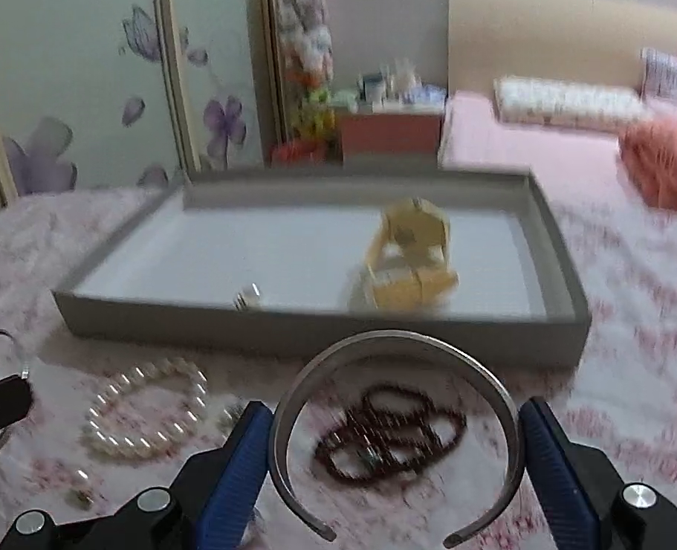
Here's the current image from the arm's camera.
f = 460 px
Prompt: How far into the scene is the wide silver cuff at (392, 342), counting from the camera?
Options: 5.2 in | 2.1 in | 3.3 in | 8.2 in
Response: 5.2 in

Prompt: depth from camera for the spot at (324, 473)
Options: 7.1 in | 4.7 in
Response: 7.1 in

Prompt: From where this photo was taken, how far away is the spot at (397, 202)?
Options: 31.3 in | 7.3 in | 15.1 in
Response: 15.1 in

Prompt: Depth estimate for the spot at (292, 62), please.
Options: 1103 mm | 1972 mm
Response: 1972 mm

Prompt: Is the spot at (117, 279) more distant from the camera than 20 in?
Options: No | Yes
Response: No

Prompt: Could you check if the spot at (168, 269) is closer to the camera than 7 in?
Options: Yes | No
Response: No

